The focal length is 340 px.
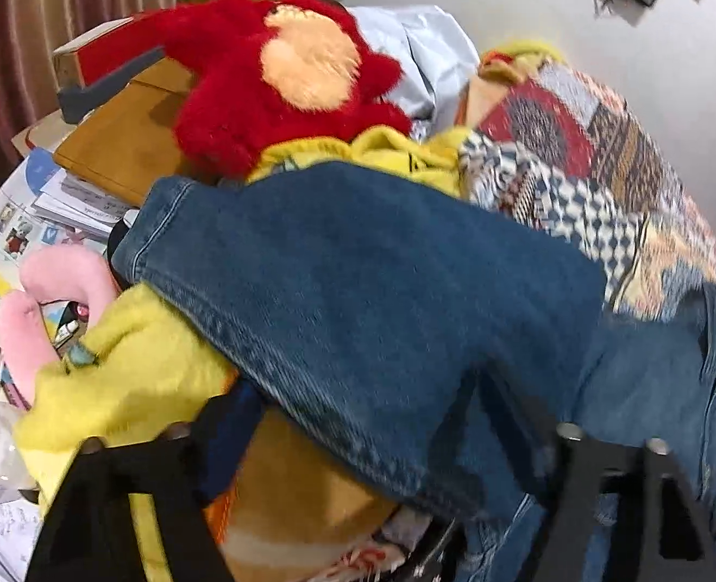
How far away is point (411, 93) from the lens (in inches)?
18.55

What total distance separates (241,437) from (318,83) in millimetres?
288

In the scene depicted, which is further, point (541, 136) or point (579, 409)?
point (541, 136)

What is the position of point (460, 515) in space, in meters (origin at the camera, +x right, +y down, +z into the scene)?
(0.034, 0.079, 0.093)

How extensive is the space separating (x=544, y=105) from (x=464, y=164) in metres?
0.238

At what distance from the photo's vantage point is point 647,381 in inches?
7.54

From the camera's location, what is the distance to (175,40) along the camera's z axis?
206 mm

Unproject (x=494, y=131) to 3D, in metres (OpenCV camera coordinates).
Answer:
(0.145, -0.170, 0.307)

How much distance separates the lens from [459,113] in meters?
0.348

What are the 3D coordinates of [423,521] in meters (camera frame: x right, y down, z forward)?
(0.029, 0.107, 0.126)

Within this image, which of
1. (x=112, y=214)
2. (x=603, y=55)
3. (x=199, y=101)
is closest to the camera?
(x=199, y=101)

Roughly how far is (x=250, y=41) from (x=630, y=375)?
436mm

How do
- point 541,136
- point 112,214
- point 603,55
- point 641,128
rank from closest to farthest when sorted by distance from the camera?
point 112,214
point 541,136
point 641,128
point 603,55

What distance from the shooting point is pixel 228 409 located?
0.272 feet

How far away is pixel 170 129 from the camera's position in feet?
0.979

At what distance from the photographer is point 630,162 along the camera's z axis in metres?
0.366

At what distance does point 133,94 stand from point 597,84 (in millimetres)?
797

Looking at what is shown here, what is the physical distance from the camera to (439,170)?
0.926ft

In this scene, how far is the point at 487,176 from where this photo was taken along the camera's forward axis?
0.732 ft

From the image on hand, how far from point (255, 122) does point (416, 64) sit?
1.514ft

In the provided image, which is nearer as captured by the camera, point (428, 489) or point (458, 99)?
point (428, 489)

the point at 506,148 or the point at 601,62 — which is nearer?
the point at 506,148

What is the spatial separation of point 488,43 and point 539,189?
1.234m
